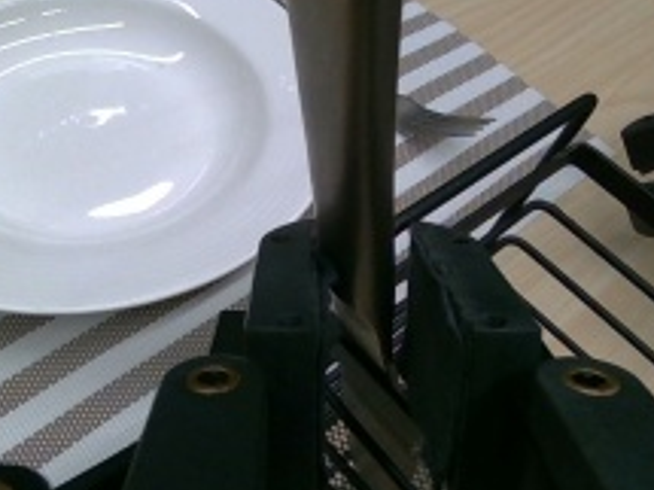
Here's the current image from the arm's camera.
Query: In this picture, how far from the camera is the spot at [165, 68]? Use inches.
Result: Roughly 12.5 inches from the viewpoint.
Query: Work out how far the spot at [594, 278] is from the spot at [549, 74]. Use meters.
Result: My estimate is 0.141 meters.
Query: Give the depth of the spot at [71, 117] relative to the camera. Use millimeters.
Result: That's 293 millimeters.
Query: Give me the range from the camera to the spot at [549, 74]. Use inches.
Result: The depth is 15.2 inches.
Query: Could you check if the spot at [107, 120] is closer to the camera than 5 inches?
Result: no
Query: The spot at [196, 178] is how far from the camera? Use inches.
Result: It's 11.2 inches away.
